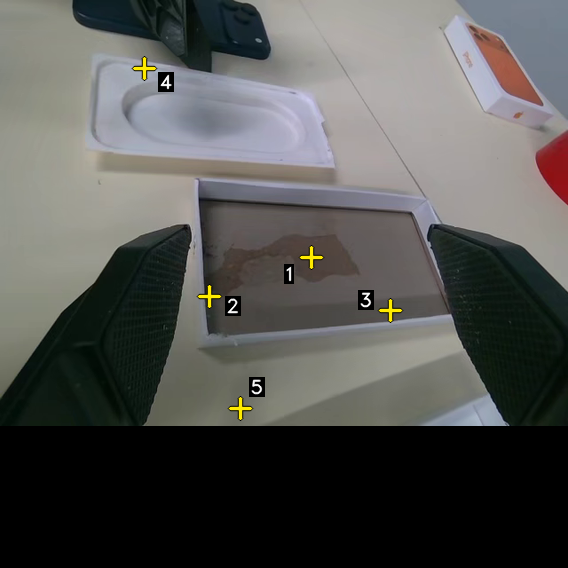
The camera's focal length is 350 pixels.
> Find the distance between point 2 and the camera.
~7.4 inches
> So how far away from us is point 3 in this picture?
~8.8 inches
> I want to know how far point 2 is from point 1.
~2.8 inches
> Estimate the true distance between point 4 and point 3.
~9.5 inches
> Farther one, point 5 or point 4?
Point 4
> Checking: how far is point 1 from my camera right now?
~8.9 inches
